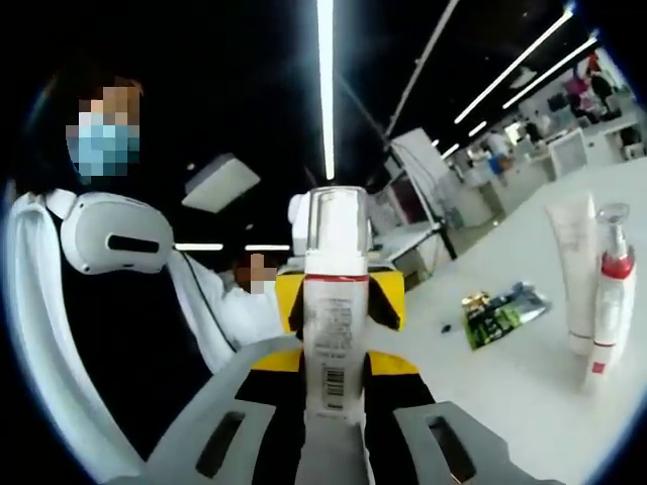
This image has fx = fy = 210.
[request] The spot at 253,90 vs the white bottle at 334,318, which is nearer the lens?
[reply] The white bottle at 334,318.
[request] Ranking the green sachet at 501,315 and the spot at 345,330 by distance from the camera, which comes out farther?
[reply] The green sachet at 501,315.
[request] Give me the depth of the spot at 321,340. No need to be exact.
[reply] 9 centimetres.
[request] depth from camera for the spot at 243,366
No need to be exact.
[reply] 27 centimetres.
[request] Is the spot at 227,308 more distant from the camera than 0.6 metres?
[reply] No.
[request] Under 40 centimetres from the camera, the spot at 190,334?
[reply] Yes.
